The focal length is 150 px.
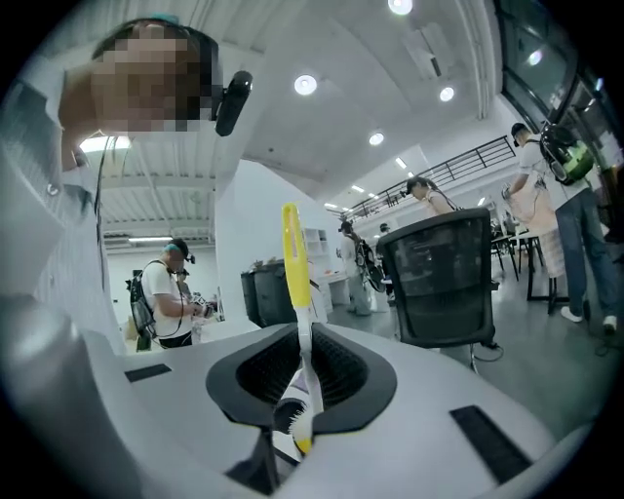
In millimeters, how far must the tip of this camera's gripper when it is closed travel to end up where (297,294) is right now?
19

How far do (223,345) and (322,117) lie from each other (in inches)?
209.43

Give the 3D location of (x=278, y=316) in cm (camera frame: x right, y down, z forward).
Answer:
(-30.1, 62.0, 129.8)

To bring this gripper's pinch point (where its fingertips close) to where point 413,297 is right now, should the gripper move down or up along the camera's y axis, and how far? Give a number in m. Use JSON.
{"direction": "down", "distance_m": 0.177}

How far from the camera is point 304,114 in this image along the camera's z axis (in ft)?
11.10

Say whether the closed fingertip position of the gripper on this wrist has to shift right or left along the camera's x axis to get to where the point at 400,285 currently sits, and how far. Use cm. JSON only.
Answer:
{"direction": "right", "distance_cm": 43.7}

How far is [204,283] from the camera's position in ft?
11.44

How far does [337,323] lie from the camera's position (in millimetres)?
2171

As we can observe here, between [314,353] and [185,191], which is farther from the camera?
[185,191]

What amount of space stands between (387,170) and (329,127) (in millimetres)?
2727

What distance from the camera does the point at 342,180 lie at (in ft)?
19.40

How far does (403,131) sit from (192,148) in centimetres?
597.5

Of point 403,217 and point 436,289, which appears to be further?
point 403,217

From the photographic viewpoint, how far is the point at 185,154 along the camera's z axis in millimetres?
1330

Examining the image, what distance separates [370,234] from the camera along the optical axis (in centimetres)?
547.1

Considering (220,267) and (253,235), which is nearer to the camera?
(220,267)

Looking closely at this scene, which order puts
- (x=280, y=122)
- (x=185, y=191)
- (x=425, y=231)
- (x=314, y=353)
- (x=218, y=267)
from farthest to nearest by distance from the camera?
1. (x=280, y=122)
2. (x=185, y=191)
3. (x=218, y=267)
4. (x=425, y=231)
5. (x=314, y=353)

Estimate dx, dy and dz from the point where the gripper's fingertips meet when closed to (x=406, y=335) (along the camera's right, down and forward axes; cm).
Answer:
(46.8, 36.0, 47.4)

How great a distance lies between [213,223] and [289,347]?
375.4cm

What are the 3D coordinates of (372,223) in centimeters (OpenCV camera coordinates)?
(241.8, -102.8, 542.2)

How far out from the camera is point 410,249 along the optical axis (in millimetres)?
540

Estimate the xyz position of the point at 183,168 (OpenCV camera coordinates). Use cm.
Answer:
(-176.8, -114.7, 152.3)

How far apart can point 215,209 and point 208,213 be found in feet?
5.53

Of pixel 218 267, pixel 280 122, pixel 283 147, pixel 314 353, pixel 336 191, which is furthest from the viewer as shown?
pixel 336 191

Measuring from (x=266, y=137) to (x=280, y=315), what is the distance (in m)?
5.13

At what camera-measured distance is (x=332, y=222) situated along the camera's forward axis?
410.8cm

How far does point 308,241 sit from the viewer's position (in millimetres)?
3166
